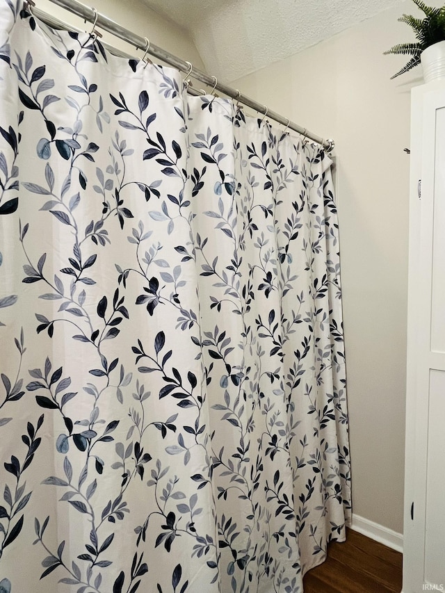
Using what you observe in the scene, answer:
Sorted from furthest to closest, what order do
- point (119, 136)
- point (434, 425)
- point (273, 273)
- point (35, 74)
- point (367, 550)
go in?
point (367, 550)
point (273, 273)
point (434, 425)
point (119, 136)
point (35, 74)

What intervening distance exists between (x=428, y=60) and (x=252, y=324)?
105 centimetres

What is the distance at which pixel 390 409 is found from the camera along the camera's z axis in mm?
1666

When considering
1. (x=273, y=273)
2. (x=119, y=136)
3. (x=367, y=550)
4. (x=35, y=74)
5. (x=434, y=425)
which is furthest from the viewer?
(x=367, y=550)

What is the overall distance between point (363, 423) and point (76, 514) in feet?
4.52

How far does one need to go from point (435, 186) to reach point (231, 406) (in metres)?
0.93

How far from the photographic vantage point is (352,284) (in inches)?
69.6

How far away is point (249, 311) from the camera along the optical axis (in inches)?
51.9

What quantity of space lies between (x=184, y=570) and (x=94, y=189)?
104 centimetres

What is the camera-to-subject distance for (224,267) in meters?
1.18

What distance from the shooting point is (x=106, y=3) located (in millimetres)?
1673

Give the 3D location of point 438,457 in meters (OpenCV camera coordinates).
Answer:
(0.67, 0.50, 1.12)

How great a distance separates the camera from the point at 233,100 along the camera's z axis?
1.28m

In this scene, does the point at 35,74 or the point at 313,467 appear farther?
the point at 313,467

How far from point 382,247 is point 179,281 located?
1088 millimetres

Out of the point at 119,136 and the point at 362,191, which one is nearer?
the point at 119,136

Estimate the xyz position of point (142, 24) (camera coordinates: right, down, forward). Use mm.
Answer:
(-404, -1369, 1826)

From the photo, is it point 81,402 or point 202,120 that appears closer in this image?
point 81,402

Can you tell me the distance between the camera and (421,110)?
1.12 metres

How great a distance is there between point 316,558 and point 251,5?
2.61 meters

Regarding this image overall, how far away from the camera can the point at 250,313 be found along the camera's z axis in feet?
4.36

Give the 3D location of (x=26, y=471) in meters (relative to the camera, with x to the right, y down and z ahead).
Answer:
(-0.41, 0.37, 0.76)

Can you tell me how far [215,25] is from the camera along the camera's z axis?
6.46 ft
